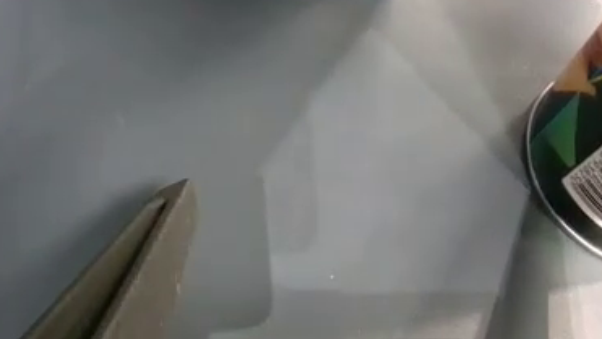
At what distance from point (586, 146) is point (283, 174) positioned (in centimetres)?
7.7

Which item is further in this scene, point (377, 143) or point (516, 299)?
point (377, 143)

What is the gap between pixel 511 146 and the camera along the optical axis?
0.151 metres

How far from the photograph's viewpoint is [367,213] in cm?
14.1

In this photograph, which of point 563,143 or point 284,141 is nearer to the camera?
point 563,143

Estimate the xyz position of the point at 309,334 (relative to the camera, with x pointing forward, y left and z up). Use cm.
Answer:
(12.7, -0.2, -4.1)

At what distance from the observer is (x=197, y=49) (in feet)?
0.539

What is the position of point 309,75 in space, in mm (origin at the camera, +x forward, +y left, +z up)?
(161, -3, 27)

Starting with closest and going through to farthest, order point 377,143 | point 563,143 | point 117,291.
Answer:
point 117,291, point 563,143, point 377,143

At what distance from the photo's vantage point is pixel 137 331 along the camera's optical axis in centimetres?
9.1

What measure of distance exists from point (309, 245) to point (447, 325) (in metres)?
0.041

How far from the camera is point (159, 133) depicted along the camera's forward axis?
152 mm

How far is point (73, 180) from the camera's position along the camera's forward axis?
0.479 ft

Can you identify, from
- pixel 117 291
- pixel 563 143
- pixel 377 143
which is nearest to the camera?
pixel 117 291

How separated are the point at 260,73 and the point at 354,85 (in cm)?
2.8

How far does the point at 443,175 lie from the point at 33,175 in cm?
10.8

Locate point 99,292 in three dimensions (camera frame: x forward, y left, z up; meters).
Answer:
(0.091, 0.033, -0.021)

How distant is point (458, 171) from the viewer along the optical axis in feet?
0.483

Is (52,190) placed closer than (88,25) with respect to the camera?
Yes

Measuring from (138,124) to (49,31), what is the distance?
4.1cm

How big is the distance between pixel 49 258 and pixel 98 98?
0.047 meters

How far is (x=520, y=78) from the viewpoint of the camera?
0.161m

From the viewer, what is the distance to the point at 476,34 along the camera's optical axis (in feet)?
0.554
